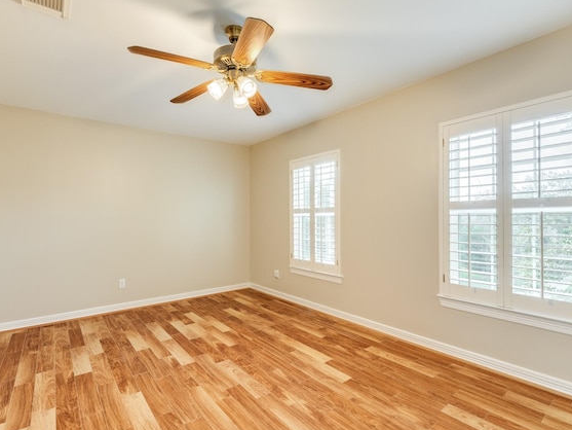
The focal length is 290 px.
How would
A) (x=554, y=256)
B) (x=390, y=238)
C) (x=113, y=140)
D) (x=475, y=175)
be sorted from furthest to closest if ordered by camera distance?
(x=113, y=140) → (x=390, y=238) → (x=475, y=175) → (x=554, y=256)

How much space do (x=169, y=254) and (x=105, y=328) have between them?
1374mm

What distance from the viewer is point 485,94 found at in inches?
99.6

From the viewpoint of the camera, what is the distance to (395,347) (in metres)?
2.87

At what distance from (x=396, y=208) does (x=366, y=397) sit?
181 cm

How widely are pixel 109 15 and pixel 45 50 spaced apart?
0.79 meters

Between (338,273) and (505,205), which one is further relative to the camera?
(338,273)

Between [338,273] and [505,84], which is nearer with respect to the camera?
[505,84]

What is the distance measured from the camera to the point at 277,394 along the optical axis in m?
2.09

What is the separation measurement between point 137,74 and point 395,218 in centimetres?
288

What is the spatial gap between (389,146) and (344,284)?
170 cm

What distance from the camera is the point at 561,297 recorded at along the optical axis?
214 cm

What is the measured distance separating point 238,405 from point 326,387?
66 centimetres

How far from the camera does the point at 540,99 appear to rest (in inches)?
88.6

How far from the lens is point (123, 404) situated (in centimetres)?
192

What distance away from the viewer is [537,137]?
2.25 m

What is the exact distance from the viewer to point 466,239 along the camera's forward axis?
8.53ft

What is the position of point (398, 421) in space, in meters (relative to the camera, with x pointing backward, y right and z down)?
(-1.85, 0.70, 1.29)

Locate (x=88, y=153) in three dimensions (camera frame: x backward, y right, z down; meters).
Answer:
(-3.70, -2.61, -0.81)

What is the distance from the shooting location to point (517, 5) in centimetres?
192

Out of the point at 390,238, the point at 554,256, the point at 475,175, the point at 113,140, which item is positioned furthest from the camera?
the point at 113,140

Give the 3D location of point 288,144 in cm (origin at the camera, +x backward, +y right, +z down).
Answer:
(-450, 2, -108)
